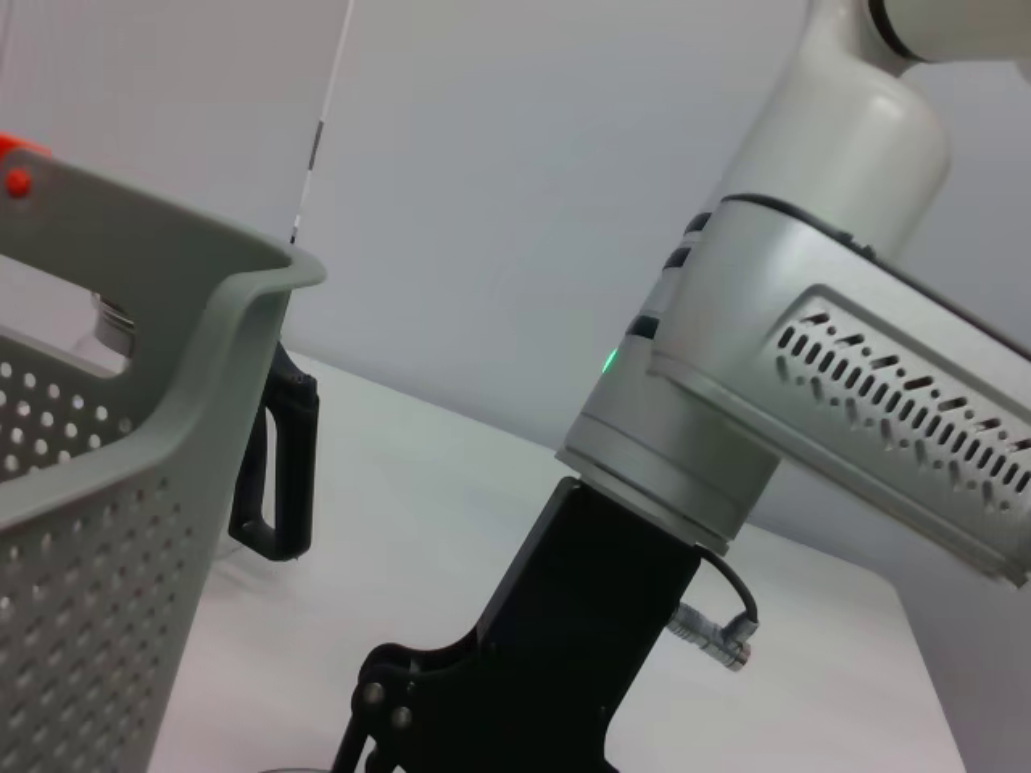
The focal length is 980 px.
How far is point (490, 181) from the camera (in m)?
0.83
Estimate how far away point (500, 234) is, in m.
0.84
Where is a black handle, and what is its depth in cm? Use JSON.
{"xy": [292, 390], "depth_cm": 45.0}
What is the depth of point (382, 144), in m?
0.84
